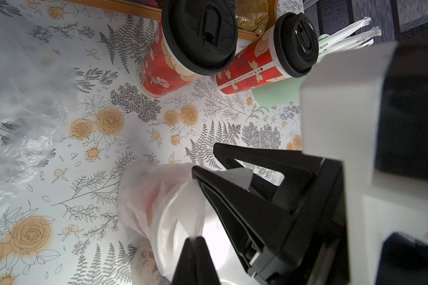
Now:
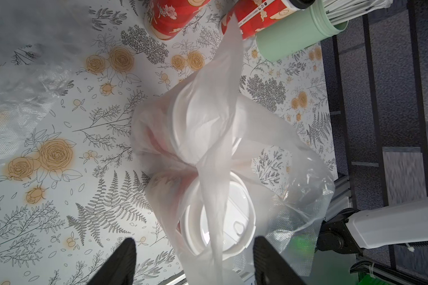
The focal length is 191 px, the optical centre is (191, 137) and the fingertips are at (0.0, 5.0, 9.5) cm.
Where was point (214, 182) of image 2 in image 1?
out of view
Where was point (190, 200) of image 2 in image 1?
out of view
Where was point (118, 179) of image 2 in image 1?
[101, 253]
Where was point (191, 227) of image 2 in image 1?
out of view
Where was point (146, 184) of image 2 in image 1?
[132, 255]
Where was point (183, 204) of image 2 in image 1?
out of view
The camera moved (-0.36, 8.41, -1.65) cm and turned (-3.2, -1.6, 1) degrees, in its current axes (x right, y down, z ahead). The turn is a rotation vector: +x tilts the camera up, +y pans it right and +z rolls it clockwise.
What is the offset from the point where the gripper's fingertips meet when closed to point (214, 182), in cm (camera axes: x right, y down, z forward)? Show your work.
In image 1: out of view, so can't triangulate
Depth: about 13.5 cm
Right of the camera: about 1.6 cm
Down from the camera: about 3.0 cm
From the fingertips = (right, down, depth) - fingertips = (1.6, 3.0, 13.5) - (0.0, 5.0, 9.5) = (1.6, -2.0, 4.0) cm
Would closing now pinch that exact spot? no
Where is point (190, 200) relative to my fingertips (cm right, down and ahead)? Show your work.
In image 1: out of view, so can't triangulate
Depth: about 18.4 cm
Right of the camera: about -0.2 cm
Down from the camera: about 5.6 cm
From the fingertips = (right, down, depth) - fingertips = (-0.2, 5.6, 18.4) - (0.0, 5.0, 9.5) = (-0.2, 0.6, 8.9) cm
Would closing now pinch that exact spot? no
